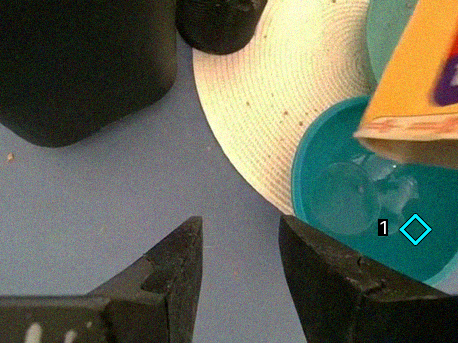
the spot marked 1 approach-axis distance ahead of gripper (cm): 13.6
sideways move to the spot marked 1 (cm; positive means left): -16.0
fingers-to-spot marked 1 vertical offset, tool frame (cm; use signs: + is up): -7.9
